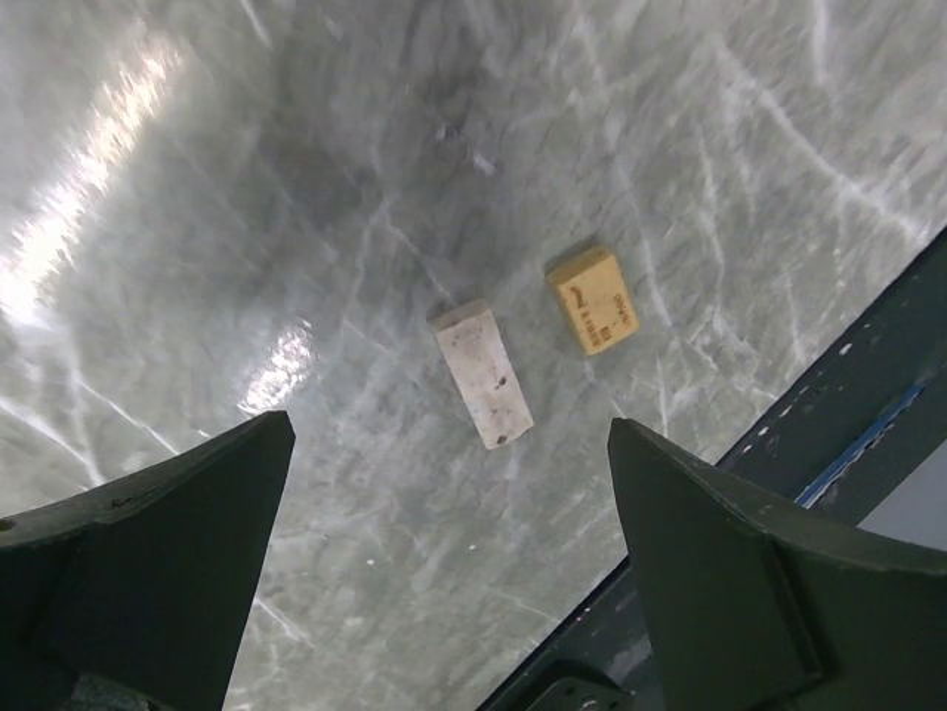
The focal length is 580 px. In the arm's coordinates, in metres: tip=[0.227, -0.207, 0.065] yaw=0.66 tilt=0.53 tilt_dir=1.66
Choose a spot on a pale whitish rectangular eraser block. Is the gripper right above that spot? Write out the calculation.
Pale whitish rectangular eraser block: pixel (481, 374)
Where the gripper would land: (406, 343)
Error right in the image ≈ 0.023 m
Error up in the image ≈ -0.009 m
Image right, in the arm's axes = (cos(yaw), sin(yaw)) = (cos(0.66), sin(0.66)) = (0.790, 0.613)
Image up, in the arm's axes = (-sin(yaw), cos(yaw)) = (-0.613, 0.790)
Move = error right · image right + error up · image up = 0.023 · (0.790, 0.613) + (-0.009) · (-0.613, 0.790) = (0.024, 0.007) m
Goal = tip + move = (0.227, -0.207) + (0.024, 0.007) = (0.251, -0.200) m
Length of the move = √(0.024² + 0.007²) = 0.025 m
Lined up (within 0.02 m)? 0.025 ≥ 0.02, so no
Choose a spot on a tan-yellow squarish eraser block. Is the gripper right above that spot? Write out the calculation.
Tan-yellow squarish eraser block: pixel (595, 299)
Where the gripper would land: (406, 343)
Error right in the image ≈ 0.063 m
Error up in the image ≈ 0.014 m
Image right, in the arm's axes = (cos(yaw), sin(yaw)) = (cos(0.66), sin(0.66)) = (0.790, 0.613)
Image up, in the arm's axes = (-sin(yaw), cos(yaw)) = (-0.613, 0.790)
Move = error right · image right + error up · image up = 0.063 · (0.790, 0.613) + 0.014 · (-0.613, 0.790) = (0.041, 0.050) m
Goal = tip + move = (0.227, -0.207) + (0.041, 0.050) = (0.268, -0.157) m
Length of the move = √(0.041² + 0.050²) = 0.065 m
Lined up (within 0.02 m)? 0.065 ≥ 0.02, so no
